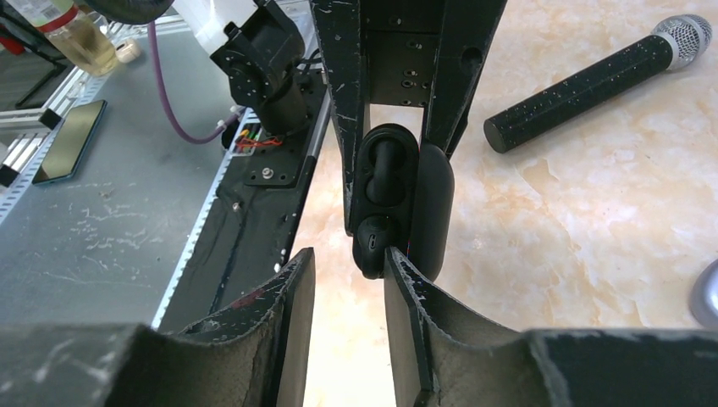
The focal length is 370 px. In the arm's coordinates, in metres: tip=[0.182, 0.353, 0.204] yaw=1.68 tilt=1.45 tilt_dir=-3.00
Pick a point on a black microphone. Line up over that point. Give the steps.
Black microphone: pixel (676, 42)
Where the gripper would land: (352, 262)
Gap right in the image ~ 0.287 m
Gap up in the image ~ 0.258 m
Image right, in the arm's axes = (cos(yaw), sin(yaw)) = (cos(1.68), sin(1.68)) = (-0.109, 0.994)
Image up, in the arm's axes = (-sin(yaw), cos(yaw)) = (-0.994, -0.109)
Move = gap right * image right + gap up * image up = 0.287 * (-0.109, 0.994) + 0.258 * (-0.994, -0.109) = (-0.288, 0.257) m
Goal = tip + move = (0.182, 0.353) + (-0.288, 0.257) = (-0.106, 0.610) m
Distance to move = sqrt((-0.288)**2 + 0.257**2) = 0.386 m
Lined up already (within 0.02 m)? 0.386 >= 0.02, so no
